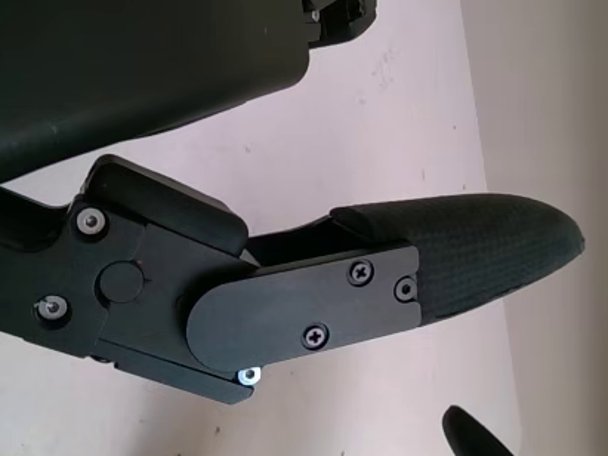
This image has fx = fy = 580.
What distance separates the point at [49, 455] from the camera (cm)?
18.1 centimeters
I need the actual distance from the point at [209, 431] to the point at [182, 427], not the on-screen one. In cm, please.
1.9 centimeters
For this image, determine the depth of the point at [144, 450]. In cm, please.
21.8 centimeters
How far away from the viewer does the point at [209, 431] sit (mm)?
253 millimeters
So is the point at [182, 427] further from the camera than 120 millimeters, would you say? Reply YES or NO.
YES
